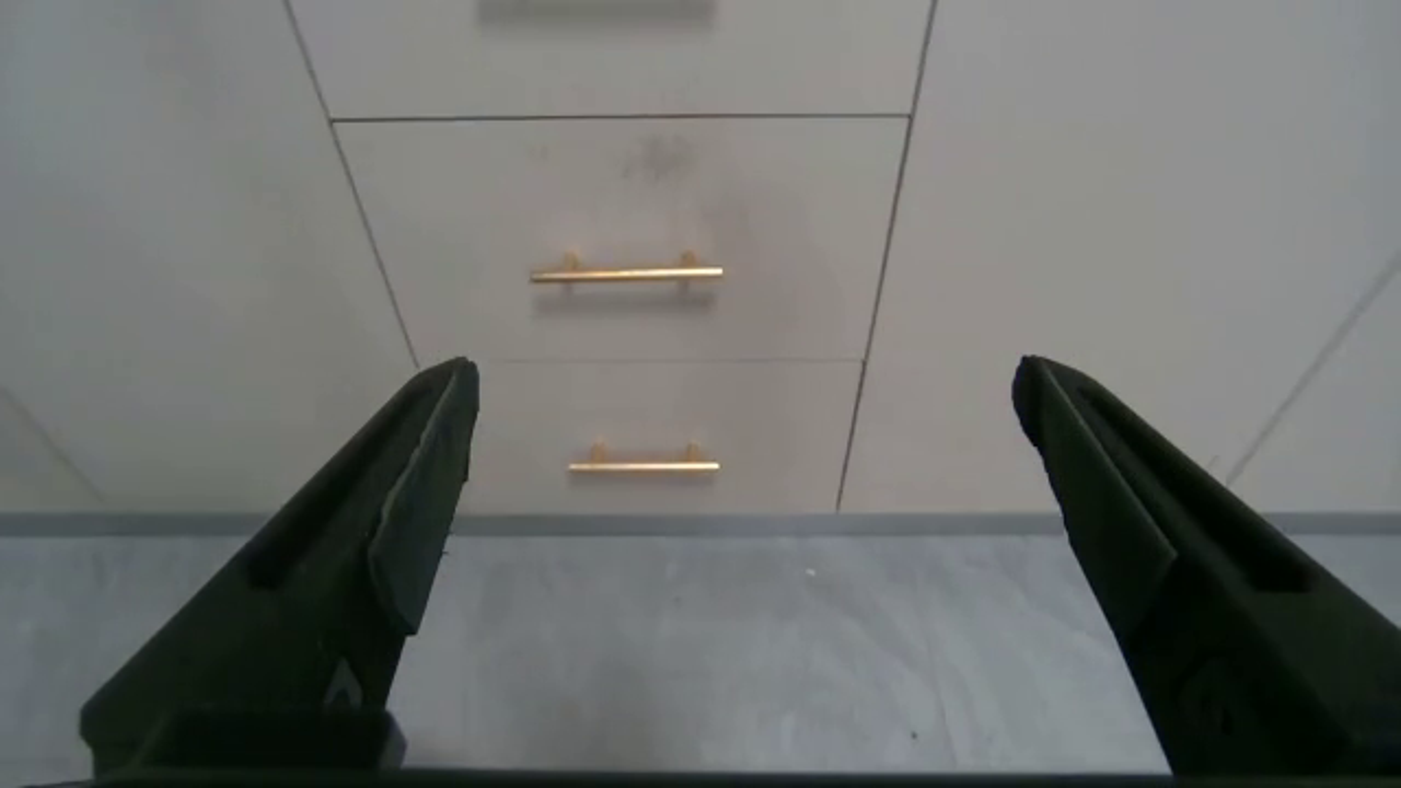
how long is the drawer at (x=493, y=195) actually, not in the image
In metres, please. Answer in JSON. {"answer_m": 0.416}
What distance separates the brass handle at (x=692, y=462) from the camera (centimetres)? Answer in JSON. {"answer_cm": 77.8}
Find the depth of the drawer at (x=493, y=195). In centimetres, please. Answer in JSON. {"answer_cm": 55.0}
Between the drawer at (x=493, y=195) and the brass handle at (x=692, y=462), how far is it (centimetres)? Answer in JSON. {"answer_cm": 35.8}
